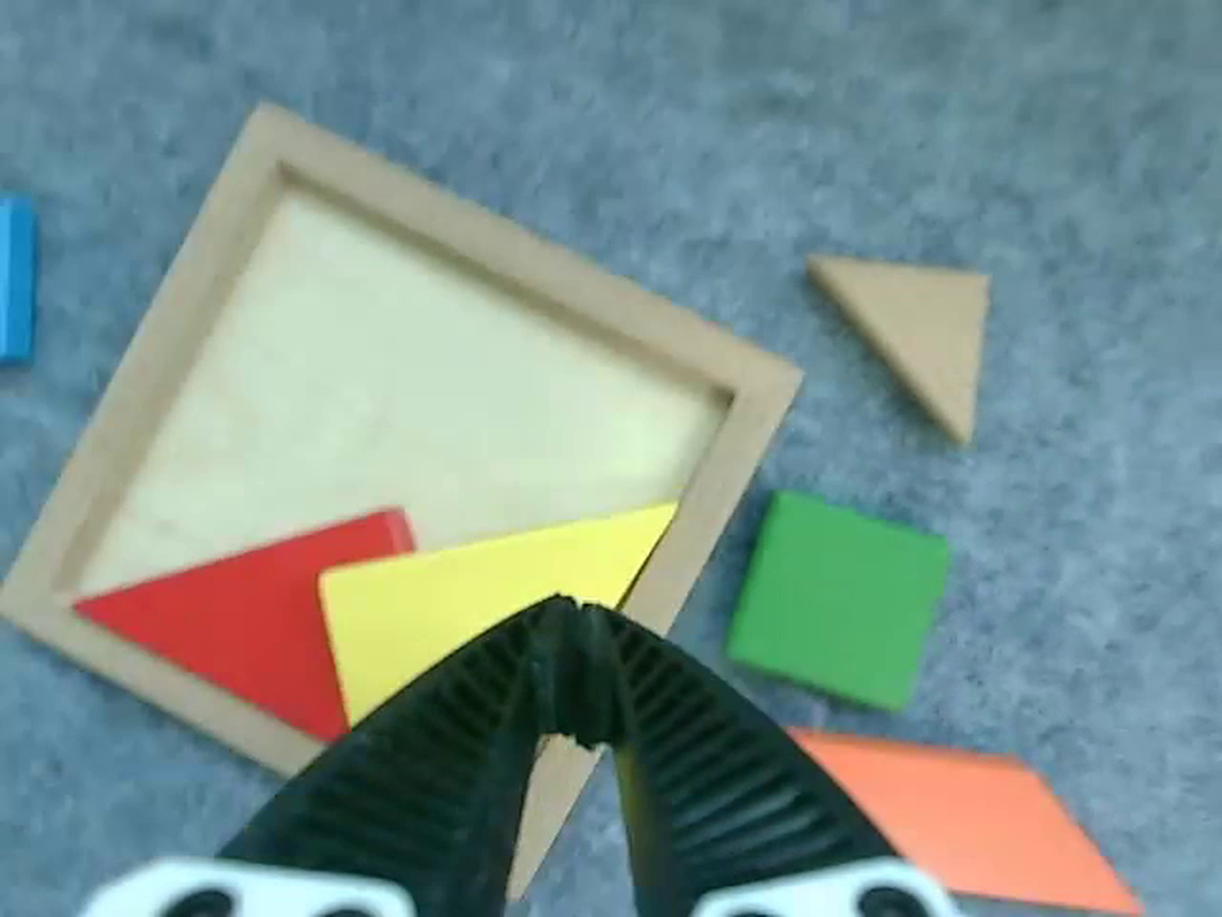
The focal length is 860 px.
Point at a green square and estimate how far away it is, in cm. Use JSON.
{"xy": [842, 591], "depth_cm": 16.2}
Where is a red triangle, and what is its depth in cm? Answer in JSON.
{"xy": [235, 619], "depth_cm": 16.8}
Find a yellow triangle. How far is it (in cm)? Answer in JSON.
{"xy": [401, 612], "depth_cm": 16.3}
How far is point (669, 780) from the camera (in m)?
0.09
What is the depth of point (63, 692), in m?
0.18
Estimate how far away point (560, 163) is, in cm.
17.6
